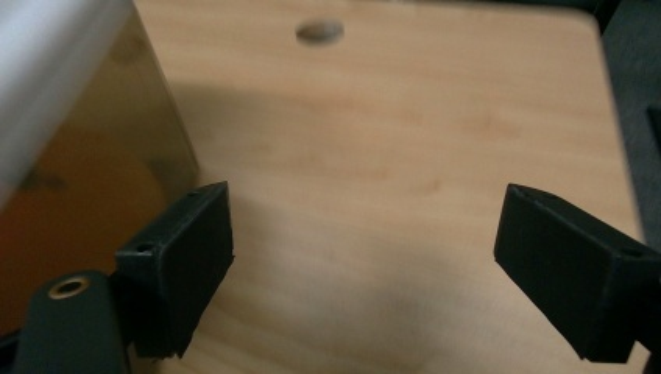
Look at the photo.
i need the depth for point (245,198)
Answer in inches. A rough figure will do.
8 inches, roughly.
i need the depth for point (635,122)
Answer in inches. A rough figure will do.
Around 43 inches.
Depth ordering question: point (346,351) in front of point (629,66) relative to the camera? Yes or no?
yes
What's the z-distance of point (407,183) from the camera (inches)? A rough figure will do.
I'd estimate 8 inches.
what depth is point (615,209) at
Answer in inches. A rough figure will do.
7 inches from the camera.
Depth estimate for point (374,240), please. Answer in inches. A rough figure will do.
I'd estimate 7 inches.
